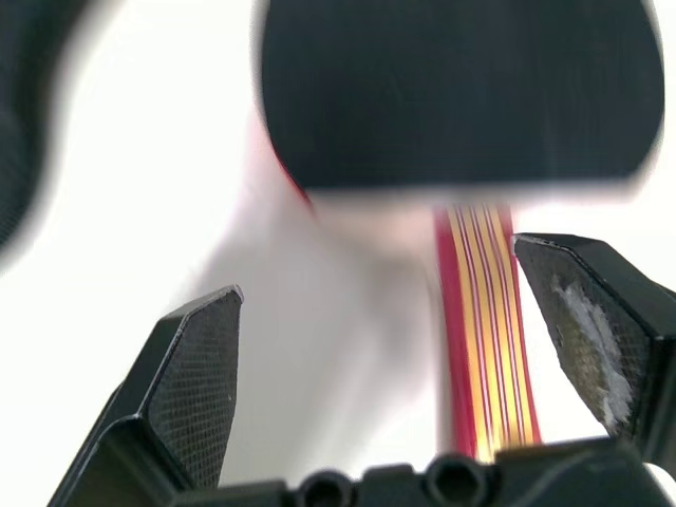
**Question:** For this image, determine the depth of the spot at (41, 214). Answer in millimeters.
**Answer:** around 135 mm

**Question:** What is the distance between the spot at (538, 280) and the spot at (139, 420), measured point to point in millimeters?
**Answer:** around 83 mm

**Question:** Looking at this photo, what's the depth of the spot at (256, 26) in millimeters?
**Answer:** around 154 mm

**Question:** What's the distance from my viewpoint to the spot at (538, 280) in millimeters?
**Answer:** around 92 mm

**Question:** which is deeper the spot at (369, 229) or the spot at (185, 424)
**Answer:** the spot at (369, 229)

**Question:** is the spot at (90, 169) behind the spot at (139, 420) depth-wise
(Y/N)
**Answer:** Y

